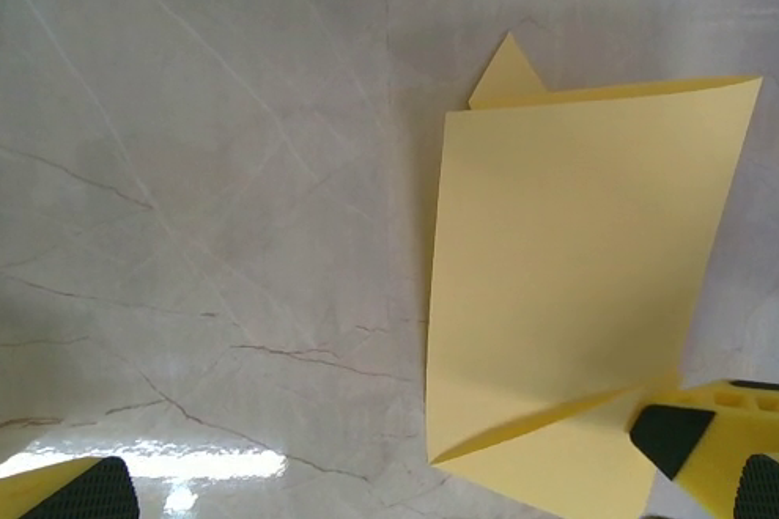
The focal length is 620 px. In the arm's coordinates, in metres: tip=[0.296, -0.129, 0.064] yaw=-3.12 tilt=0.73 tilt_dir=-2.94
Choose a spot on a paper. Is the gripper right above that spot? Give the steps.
Paper: pixel (583, 197)
Spot straight below the gripper: (278, 369)
Offset right in the picture ≈ 0.080 m
Offset up in the picture ≈ 0.025 m
Picture right, in the arm's axes = (cos(yaw), sin(yaw)) = (cos(-3.12), sin(-3.12)) = (-1.000, -0.022)
Picture up, in the arm's axes = (-sin(yaw), cos(yaw)) = (0.022, -1.000)
Move = offset right * picture right + offset up * picture up = 0.080 * (-1.000, -0.022) + 0.025 * (0.022, -1.000) = (-0.079, -0.027) m
Target = tip + move = (0.296, -0.129) + (-0.079, -0.027) = (0.217, -0.156) m
Distance to move = sqrt((-0.079)^2 + (-0.027)^2) = 0.083 m
Lined up (within 0.02 m)? 0.083 >= 0.02, so no
